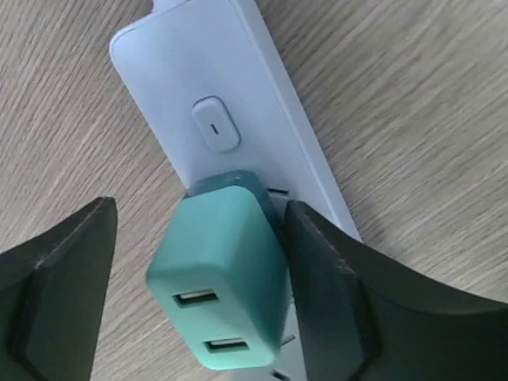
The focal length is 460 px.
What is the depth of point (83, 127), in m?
0.189
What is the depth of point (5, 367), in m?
0.069
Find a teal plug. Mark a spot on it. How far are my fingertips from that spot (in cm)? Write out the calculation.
Where the fingertips would meet: pixel (198, 211), depth ≈ 14.9 cm
Teal plug: pixel (217, 276), depth ≈ 11.6 cm
Forward = object depth − fingertip depth = 11.6 − 14.9 = -3.3 cm
Right of the fingertips ≈ 0.5 cm
Down from the fingertips ≈ 1.2 cm
Straight-line distance = √(forward² + right² + down²) = √((-3.3)² + 0.5² + 1.2²) = 3.5 cm
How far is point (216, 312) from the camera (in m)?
0.122
